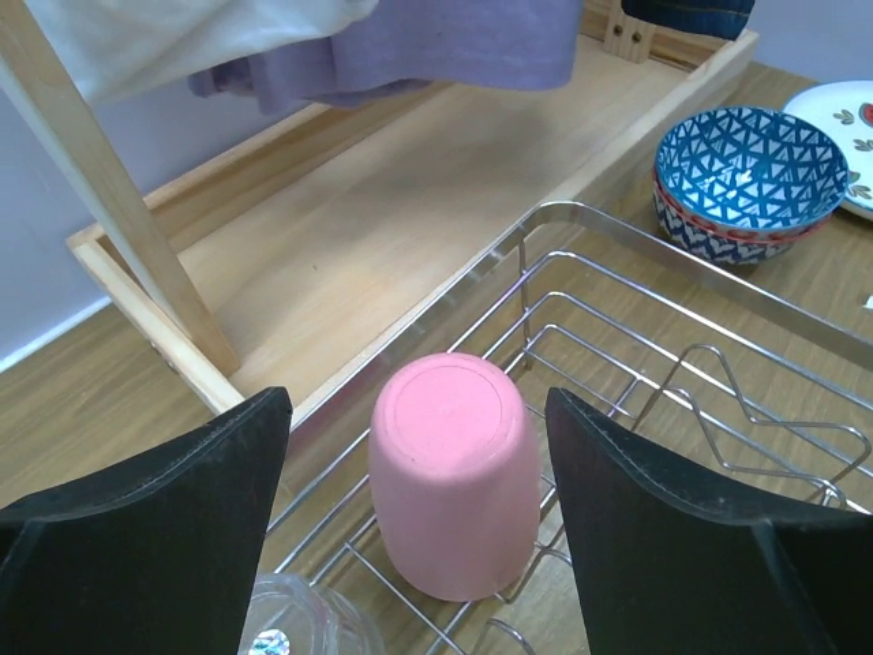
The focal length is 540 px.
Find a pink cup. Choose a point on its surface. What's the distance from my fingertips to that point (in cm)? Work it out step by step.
Where the fingertips would meet: at (417, 401), depth ≈ 14.9 cm
Pink cup: at (454, 471), depth ≈ 17.2 cm
Forward = object depth - fingertip depth = 17.2 - 14.9 = 2.3 cm
Right of the fingertips ≈ 1.1 cm
Down from the fingertips ≈ 2.5 cm
Straight-line distance = √(forward² + right² + down²) = √(2.3² + 1.1² + 2.5²) = 3.6 cm
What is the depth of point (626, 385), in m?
0.340
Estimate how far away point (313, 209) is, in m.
0.441
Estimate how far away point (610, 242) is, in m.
0.415
